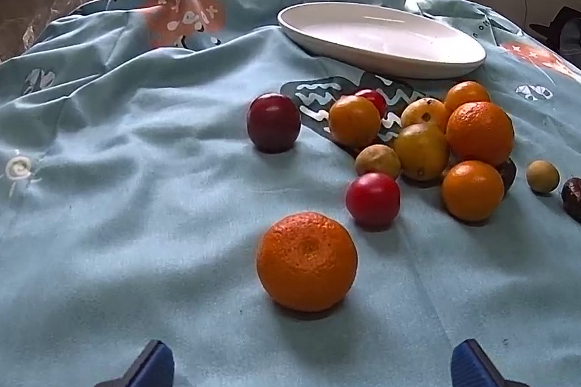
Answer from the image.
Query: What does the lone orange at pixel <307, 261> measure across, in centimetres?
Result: That'd be about 4.5 centimetres.
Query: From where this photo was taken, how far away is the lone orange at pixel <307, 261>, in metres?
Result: Close to 0.159 metres.
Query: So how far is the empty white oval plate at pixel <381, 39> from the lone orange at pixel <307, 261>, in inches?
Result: Around 16.0 inches.
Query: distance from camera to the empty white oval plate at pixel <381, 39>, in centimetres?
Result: Roughly 45.1 centimetres.
